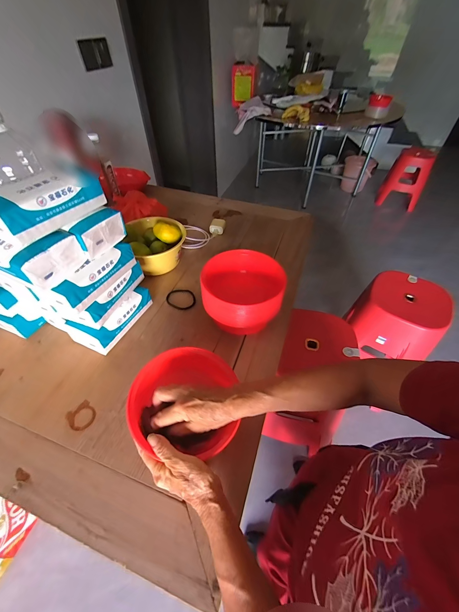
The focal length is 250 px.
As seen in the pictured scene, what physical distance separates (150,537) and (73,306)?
0.35 m

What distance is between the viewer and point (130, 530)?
33.2 centimetres

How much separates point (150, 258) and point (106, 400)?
0.32 meters

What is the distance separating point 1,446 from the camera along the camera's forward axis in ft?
1.31

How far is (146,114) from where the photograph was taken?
1.34 metres

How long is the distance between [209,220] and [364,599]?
89.0cm

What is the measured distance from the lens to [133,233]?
647 millimetres

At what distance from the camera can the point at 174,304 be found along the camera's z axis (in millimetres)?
604

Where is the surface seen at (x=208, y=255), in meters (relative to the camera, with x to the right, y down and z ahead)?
(-0.061, -0.149, 0.732)

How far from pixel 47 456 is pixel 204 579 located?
284 mm

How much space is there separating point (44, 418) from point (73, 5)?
1.47m

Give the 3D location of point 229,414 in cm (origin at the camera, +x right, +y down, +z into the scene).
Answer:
(0.0, 14.8, 34.2)

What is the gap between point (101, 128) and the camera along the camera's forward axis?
1296 millimetres

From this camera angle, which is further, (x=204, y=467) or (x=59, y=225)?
(x=59, y=225)

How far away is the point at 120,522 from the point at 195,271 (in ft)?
1.70

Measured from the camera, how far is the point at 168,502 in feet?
1.16

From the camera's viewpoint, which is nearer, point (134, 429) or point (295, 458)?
point (134, 429)

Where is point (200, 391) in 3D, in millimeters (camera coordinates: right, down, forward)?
(-41, 122, 359)

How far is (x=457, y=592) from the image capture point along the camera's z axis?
0.508ft

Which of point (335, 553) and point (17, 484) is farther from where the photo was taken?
point (17, 484)

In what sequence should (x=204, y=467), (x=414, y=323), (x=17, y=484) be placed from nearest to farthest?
(x=204, y=467), (x=17, y=484), (x=414, y=323)

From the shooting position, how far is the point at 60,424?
421 millimetres

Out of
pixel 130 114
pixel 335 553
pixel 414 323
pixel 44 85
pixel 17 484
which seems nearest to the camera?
pixel 335 553
